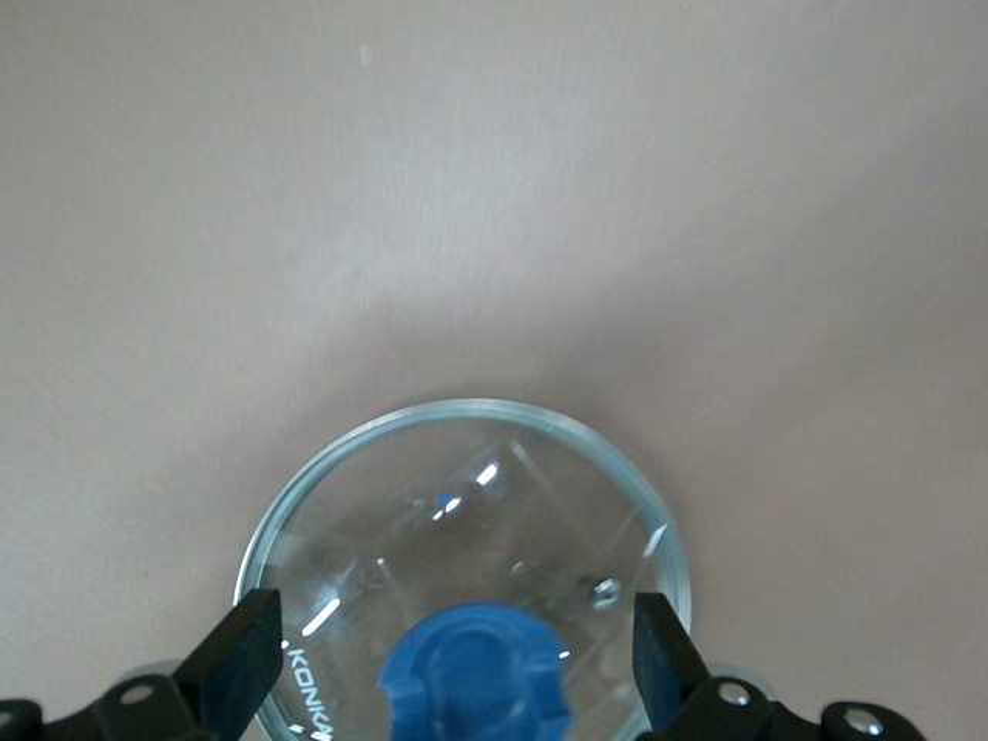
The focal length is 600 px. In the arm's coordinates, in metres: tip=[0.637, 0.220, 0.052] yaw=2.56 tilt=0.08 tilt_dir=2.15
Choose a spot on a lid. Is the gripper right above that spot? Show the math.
Lid: at (460, 502)
Where the gripper would land: (459, 525)
Offset right in the picture: about 0.000 m
Offset up in the picture: about 0.009 m
Picture right, in the arm's axes = (cos(yaw), sin(yaw)) = (cos(2.56), sin(2.56)) = (-0.836, 0.549)
Picture up, in the arm's axes = (-sin(yaw), cos(yaw)) = (-0.549, -0.836)
Move = offset right * picture right + offset up * picture up = 0.000 * (-0.836, 0.549) + 0.009 * (-0.549, -0.836) = (-0.005, -0.008) m
New position = tip + move = (0.637, 0.220) + (-0.005, -0.008) = (0.632, 0.212) m
Length of the move = sqrt((-0.005)^2 + (-0.008)^2) = 0.009 m
Lined up (within 0.02 m)? 0.009 < 0.02, so yes
